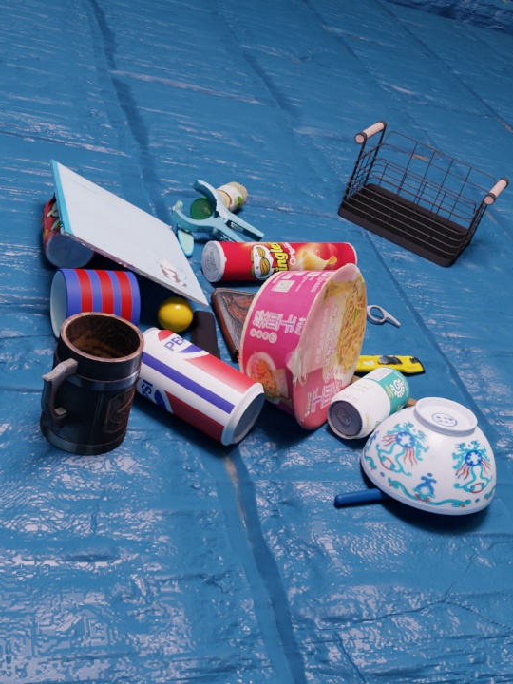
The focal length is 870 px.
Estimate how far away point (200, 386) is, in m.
0.84
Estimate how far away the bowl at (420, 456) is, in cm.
90.2
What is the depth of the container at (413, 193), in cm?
142.1
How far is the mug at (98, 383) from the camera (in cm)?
78.5
